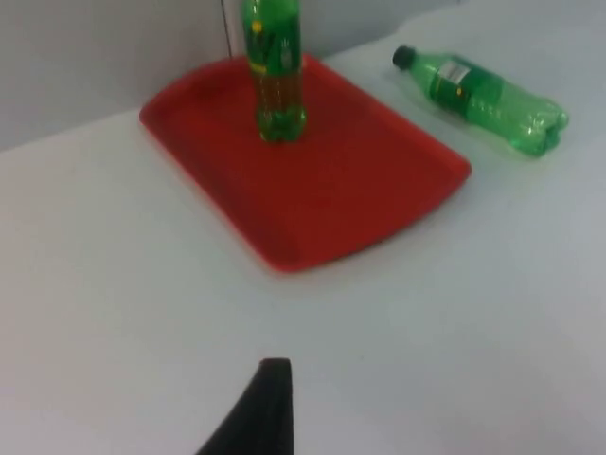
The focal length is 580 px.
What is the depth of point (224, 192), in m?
0.63
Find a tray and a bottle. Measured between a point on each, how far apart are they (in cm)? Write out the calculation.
Tray: pixel (318, 198), depth: about 61.8 cm
Bottle: pixel (461, 87), depth: about 67.3 cm
Difference in the image plane: about 21.1 cm
Depth difference = 67.3 - 61.8 = 5.5 cm
Straight-line distance = sqrt(difference in the image plane^2 + depth difference^2) = sqrt(21.1^2 + 5.5^2) = 21.8 cm
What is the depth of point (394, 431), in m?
0.44
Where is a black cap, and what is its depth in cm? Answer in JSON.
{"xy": [404, 56], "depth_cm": 74.7}
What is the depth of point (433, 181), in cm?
62.8
